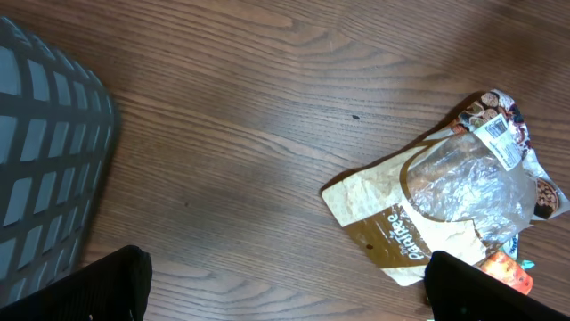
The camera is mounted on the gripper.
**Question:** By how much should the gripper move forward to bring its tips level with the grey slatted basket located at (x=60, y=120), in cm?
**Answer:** Close to 10.8 cm.

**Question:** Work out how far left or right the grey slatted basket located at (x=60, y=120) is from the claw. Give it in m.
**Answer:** Close to 0.147 m left.

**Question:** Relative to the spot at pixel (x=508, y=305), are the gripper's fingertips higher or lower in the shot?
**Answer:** In the shot, the gripper's fingertips appear higher than the spot at pixel (x=508, y=305).

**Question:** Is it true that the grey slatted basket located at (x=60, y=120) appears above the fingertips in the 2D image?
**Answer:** Yes.

